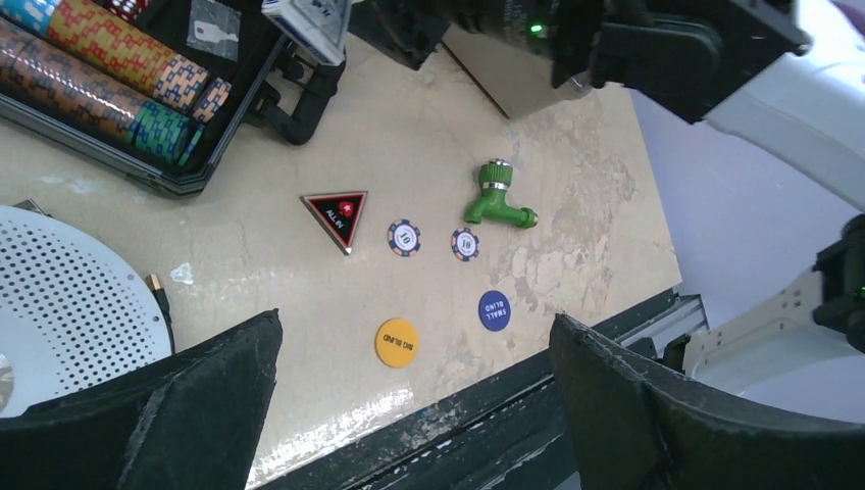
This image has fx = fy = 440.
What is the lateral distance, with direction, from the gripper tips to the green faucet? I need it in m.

0.070 m to the right

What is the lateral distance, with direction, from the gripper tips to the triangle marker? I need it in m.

0.092 m to the left

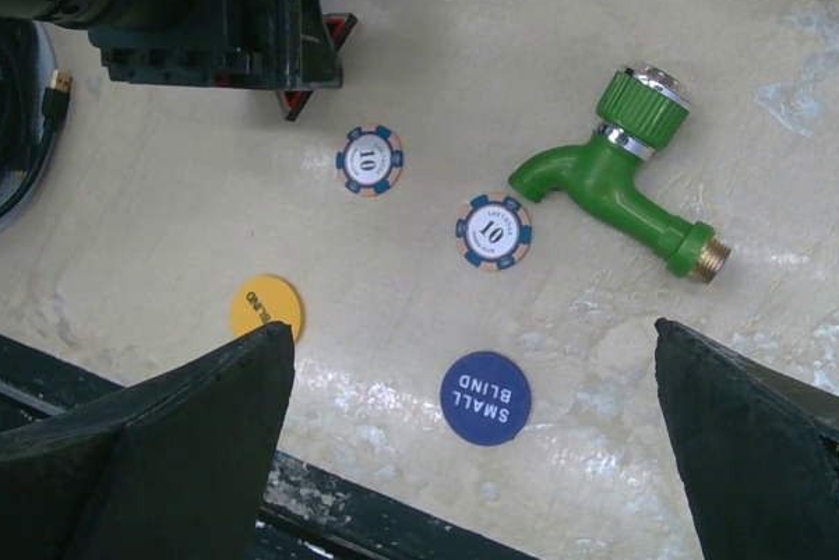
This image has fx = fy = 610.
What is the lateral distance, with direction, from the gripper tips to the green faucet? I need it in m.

0.053 m to the right

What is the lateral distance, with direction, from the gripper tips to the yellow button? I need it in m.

0.119 m to the left

